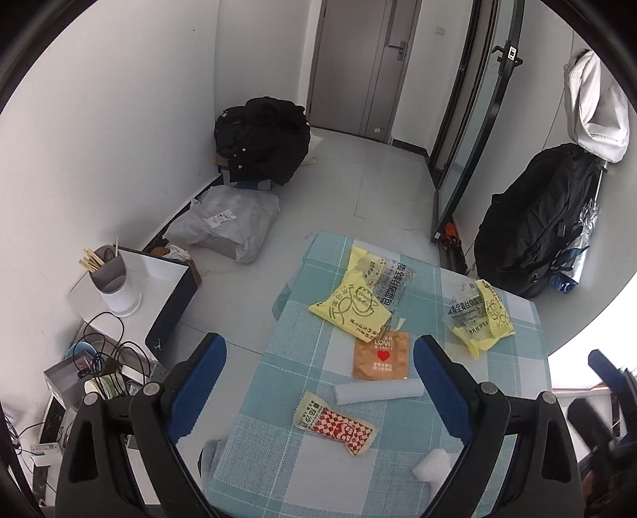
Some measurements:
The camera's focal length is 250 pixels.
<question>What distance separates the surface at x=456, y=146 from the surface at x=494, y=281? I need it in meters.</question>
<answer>1.2 metres.</answer>
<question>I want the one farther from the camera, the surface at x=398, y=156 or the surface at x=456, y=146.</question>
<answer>The surface at x=398, y=156.</answer>
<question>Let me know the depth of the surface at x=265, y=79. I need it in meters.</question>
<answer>1.2 metres.</answer>
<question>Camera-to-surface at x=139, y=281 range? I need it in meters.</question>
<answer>0.6 metres.</answer>
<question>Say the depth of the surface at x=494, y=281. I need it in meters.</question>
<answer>0.5 metres.</answer>
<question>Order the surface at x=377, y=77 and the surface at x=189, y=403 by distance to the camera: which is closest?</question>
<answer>The surface at x=189, y=403.</answer>
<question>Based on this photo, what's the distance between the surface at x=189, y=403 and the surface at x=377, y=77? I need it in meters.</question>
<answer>2.5 metres.</answer>
